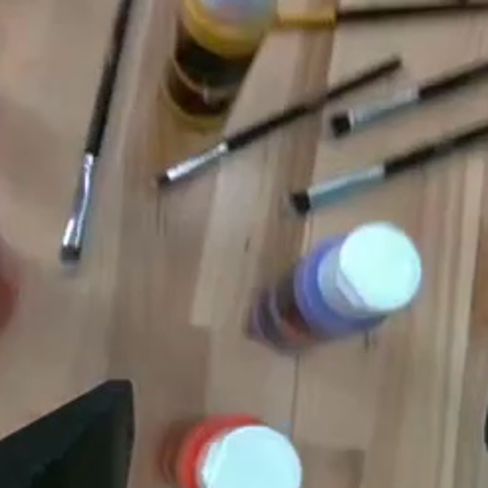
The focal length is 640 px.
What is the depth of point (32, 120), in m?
0.28
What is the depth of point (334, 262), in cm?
19.9
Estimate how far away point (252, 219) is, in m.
0.29
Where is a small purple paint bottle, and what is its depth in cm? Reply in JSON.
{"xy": [352, 284], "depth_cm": 19.3}
